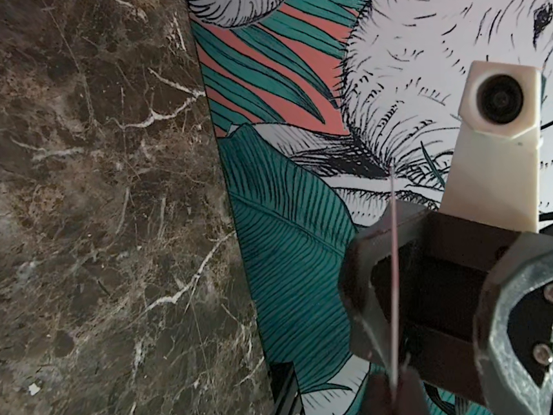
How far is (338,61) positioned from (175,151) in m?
0.260

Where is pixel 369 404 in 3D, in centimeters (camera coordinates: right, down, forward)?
(1.8, 3.4, 8.4)

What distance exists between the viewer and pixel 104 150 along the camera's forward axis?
0.416 metres

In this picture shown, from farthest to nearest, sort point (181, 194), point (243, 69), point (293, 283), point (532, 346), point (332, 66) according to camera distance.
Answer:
point (293, 283)
point (243, 69)
point (332, 66)
point (181, 194)
point (532, 346)

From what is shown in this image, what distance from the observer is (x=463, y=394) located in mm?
176

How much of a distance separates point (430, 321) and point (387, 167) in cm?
46.1

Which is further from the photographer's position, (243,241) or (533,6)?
(243,241)

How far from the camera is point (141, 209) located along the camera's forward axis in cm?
45.1

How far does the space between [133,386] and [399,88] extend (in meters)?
0.449

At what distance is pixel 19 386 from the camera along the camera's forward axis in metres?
0.326

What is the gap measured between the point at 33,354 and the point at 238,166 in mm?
401

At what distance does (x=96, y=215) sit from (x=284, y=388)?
420 millimetres

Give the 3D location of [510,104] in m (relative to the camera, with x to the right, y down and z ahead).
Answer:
(0.107, -0.044, 0.180)

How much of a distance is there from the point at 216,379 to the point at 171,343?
9.0 cm

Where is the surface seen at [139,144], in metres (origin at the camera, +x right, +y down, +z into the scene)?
(-0.125, -0.060, 0.461)

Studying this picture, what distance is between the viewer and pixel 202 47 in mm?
678

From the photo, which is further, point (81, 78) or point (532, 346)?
point (81, 78)

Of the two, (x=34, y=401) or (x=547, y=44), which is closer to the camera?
(x=34, y=401)

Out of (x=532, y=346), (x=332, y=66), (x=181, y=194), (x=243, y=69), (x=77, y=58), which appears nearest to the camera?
(x=532, y=346)

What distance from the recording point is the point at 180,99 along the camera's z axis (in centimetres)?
53.9

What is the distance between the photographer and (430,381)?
0.605 feet

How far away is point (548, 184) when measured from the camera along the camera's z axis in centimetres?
56.1

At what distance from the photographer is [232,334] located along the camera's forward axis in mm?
578
